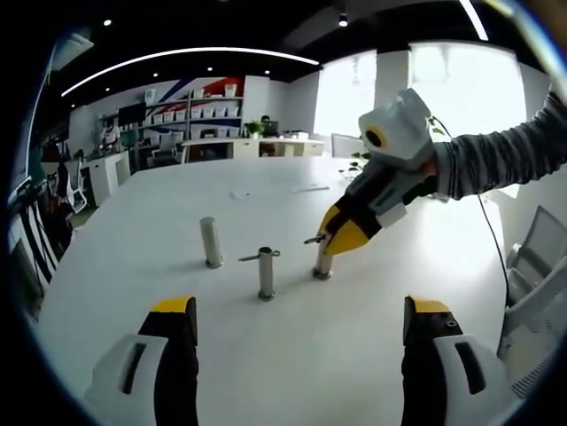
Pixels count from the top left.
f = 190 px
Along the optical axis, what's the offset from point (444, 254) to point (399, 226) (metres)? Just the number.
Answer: 0.097
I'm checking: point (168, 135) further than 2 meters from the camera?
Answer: yes
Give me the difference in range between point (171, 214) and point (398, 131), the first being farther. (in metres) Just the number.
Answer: 0.201
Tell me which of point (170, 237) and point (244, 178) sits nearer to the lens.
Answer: point (170, 237)
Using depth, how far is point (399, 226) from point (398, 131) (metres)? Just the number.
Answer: 0.299
